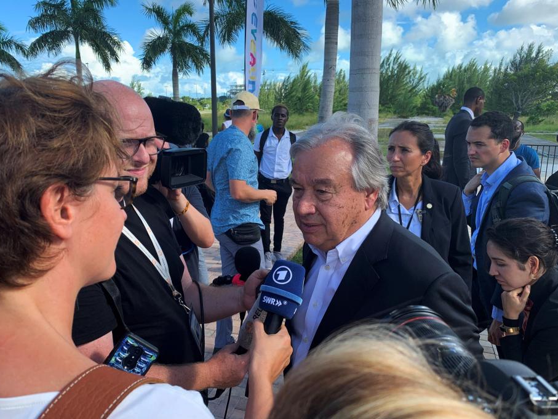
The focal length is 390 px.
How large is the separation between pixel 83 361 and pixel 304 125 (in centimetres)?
3479

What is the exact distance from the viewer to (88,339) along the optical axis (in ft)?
4.44

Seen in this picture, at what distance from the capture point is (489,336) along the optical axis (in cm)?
310

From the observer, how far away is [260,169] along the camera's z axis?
24.2 feet

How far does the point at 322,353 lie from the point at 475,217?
385cm

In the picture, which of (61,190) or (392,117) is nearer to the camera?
(61,190)

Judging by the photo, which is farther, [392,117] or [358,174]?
[392,117]

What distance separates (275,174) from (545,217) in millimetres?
4697

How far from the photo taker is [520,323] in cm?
259

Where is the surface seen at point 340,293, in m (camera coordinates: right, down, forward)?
(0.29, 0.40, 1.87)

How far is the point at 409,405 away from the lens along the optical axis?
60 cm

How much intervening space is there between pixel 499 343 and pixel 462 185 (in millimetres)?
3407

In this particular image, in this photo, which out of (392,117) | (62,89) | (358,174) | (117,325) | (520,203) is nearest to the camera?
(62,89)

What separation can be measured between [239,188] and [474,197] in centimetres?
257

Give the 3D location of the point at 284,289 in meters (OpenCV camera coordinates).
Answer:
(0.02, 0.34, 1.66)

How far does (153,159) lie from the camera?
2153 mm

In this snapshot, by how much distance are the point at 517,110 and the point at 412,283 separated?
35506 mm

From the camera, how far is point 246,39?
8260mm

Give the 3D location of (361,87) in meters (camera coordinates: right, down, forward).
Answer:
(1.13, -1.66, 5.36)

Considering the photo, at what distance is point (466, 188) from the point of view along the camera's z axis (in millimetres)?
4538

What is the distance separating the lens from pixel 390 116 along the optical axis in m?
40.6

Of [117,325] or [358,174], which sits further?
[358,174]

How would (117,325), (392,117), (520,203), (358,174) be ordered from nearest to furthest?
(117,325) → (358,174) → (520,203) → (392,117)
